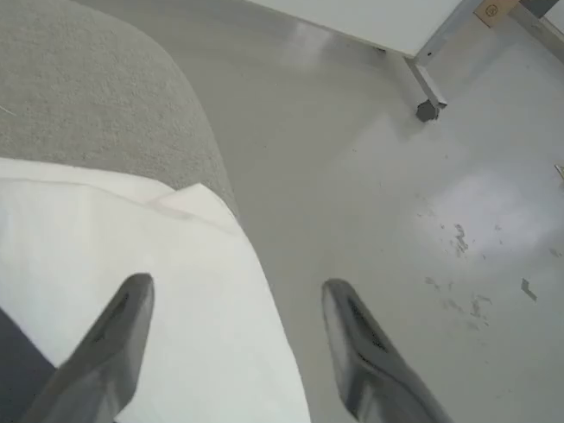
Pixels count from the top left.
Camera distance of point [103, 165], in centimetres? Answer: 21.7 centimetres.
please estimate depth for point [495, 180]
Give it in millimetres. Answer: 1245 millimetres.
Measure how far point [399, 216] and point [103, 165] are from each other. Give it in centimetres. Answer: 78.0 centimetres.
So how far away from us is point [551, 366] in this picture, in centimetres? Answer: 88.3 centimetres.
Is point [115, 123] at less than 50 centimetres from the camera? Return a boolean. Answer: True
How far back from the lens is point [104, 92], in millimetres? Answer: 249 millimetres.
